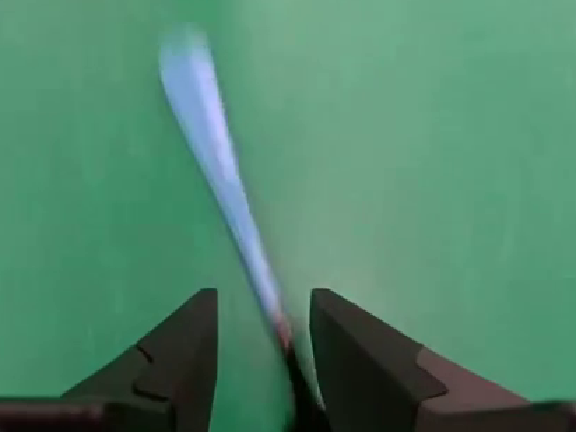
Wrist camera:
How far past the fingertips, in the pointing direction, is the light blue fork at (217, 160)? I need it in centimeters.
5
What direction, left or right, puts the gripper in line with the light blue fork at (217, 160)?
left
